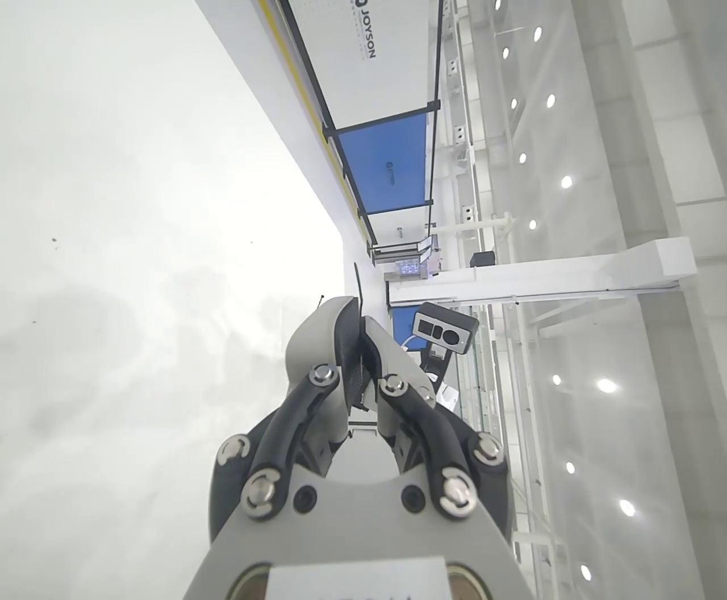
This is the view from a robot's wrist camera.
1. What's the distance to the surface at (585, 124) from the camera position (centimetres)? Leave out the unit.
327.9
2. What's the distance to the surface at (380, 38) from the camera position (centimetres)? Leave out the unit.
168.1
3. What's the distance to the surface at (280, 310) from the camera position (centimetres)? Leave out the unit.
40.6
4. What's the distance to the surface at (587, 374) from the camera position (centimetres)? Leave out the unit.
356.2
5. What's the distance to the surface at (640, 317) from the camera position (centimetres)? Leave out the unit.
293.5
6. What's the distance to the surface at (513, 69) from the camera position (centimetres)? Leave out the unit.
435.3
